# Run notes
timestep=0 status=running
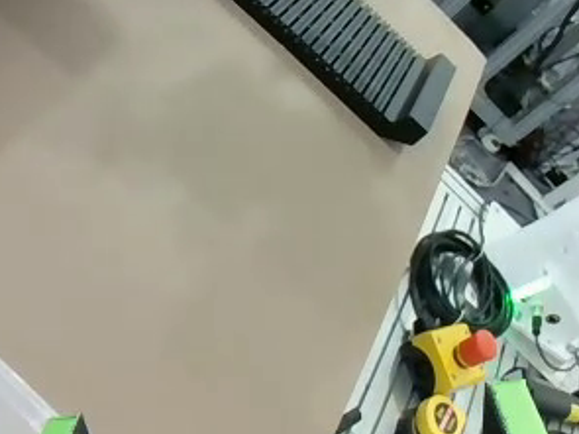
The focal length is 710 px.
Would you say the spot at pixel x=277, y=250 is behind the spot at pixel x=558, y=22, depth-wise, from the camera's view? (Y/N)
N
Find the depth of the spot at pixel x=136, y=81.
0.625 m
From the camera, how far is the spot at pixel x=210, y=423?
0.503 m
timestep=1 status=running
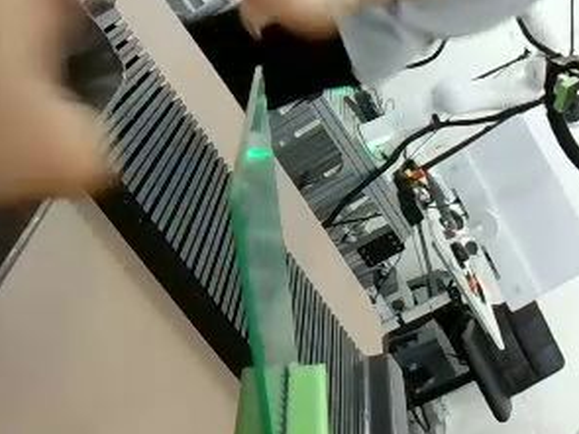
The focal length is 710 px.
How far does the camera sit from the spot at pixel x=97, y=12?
0.528 m
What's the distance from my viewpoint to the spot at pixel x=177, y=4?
3.418 m
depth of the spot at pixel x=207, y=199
0.549 m
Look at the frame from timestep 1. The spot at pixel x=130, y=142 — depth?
0.484 m
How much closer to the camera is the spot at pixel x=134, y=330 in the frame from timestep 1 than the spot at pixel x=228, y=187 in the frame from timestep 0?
0.219 m
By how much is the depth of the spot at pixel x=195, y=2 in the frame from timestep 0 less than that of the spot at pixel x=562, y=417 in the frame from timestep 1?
2.533 m
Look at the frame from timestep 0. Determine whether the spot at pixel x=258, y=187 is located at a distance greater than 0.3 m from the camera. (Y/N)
Y
